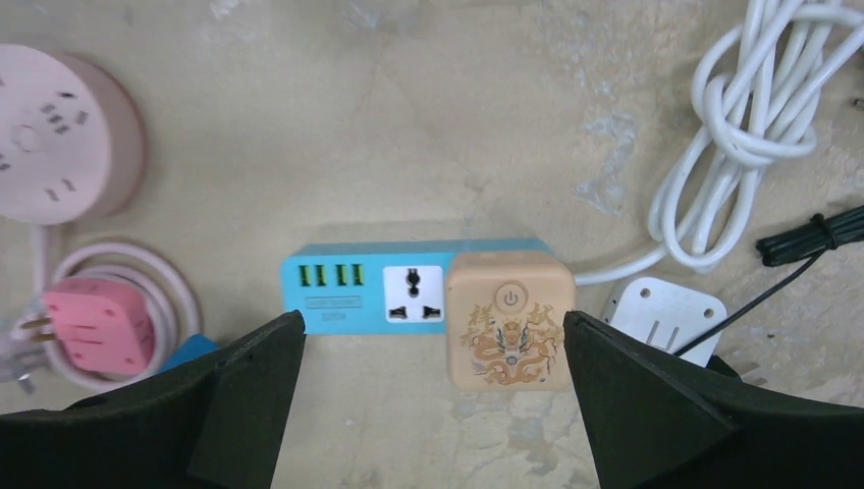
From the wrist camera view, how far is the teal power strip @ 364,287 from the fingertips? Approx. 11 cm.
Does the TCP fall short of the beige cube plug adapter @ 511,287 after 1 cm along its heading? Yes.
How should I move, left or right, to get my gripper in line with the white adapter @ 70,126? Left.
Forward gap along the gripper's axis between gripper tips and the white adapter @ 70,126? Approx. 14 cm.
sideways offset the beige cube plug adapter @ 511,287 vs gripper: 3 cm right.
